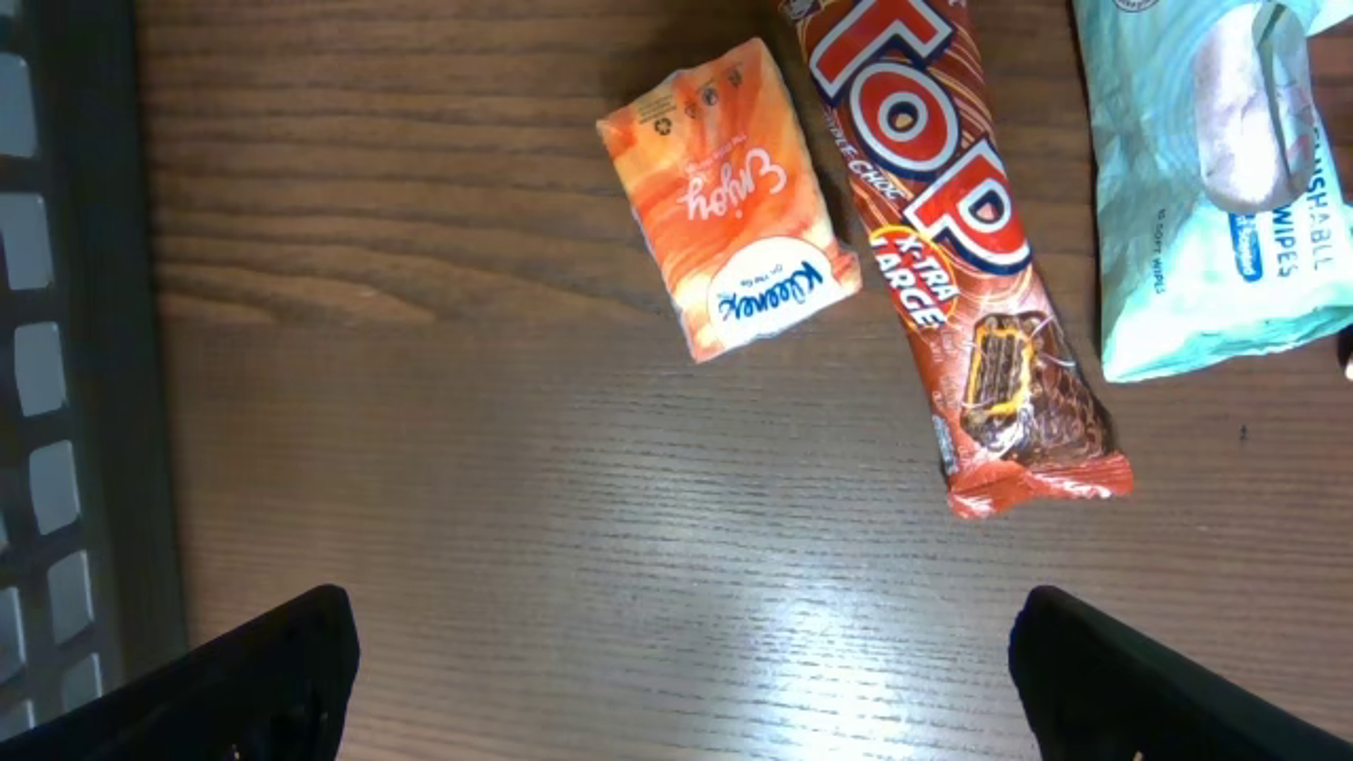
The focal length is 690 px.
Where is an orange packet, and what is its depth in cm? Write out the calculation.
Position in the image: (702, 140)
Opposite edges: (677, 73), (783, 328)
Size in the image = sqrt((783 - 677)^2 + (328 - 73)^2) = 276 px
Actual size ≈ 7.4 cm
Distance from the camera = focal length * actual size / size in the image = 690 * 7.4 / 276 = 18.5 cm
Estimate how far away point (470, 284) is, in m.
0.23
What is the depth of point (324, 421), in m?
0.25
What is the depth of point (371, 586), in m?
0.26
